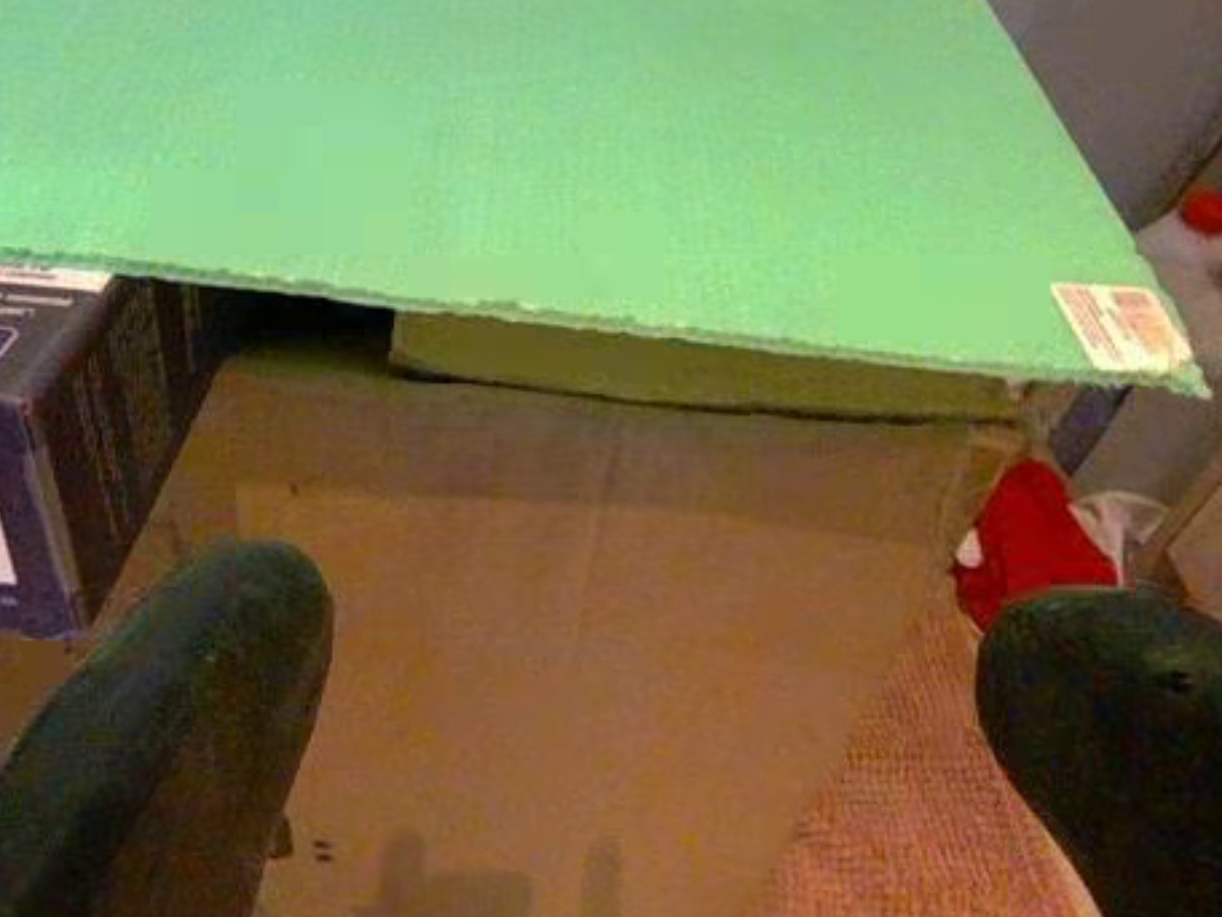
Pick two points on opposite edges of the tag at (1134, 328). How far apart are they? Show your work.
Actual span ~ 2.3 cm
Opposite edges: (1073, 328), (1180, 328)
Span in pixels = 1180 - 1073 = 107 px
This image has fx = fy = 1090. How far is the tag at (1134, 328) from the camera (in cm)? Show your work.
Distance = focal length * actual span / span in pixels = 1090 * 2.3 / 107 = 23.4 cm
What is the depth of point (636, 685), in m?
0.345
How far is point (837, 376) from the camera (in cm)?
24.7
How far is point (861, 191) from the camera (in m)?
0.247
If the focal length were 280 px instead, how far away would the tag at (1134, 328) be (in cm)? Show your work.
Distance = focal length * actual span / span in pixels = 280 * 2.3 / 107 = 6.0 cm
